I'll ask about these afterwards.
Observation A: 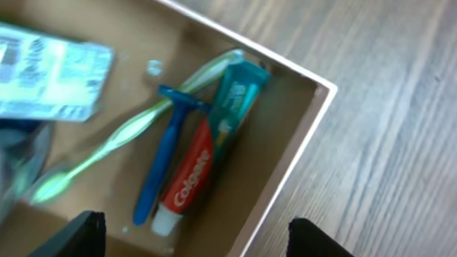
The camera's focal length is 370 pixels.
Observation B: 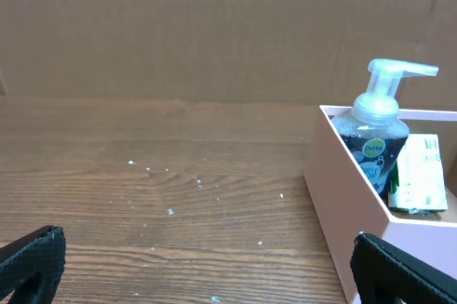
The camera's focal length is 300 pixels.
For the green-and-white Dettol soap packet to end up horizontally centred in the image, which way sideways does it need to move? Left
